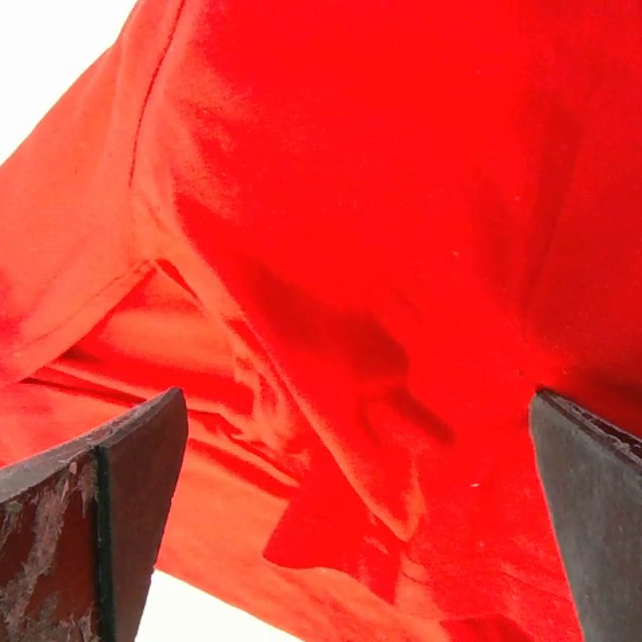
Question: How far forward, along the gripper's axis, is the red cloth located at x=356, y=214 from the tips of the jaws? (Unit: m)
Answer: 0.045m

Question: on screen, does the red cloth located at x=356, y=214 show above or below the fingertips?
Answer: above

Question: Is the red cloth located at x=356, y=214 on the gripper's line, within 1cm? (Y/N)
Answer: N

